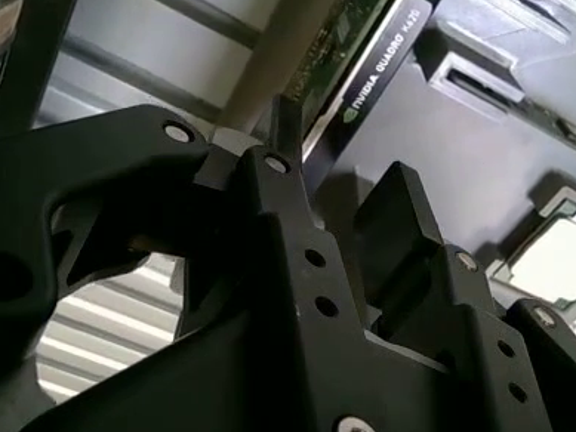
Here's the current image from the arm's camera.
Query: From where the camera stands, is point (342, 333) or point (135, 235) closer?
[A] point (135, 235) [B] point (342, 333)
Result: B
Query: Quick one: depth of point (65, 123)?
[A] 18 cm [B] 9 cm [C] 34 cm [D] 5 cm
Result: B
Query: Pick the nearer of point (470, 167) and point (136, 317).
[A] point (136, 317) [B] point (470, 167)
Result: B
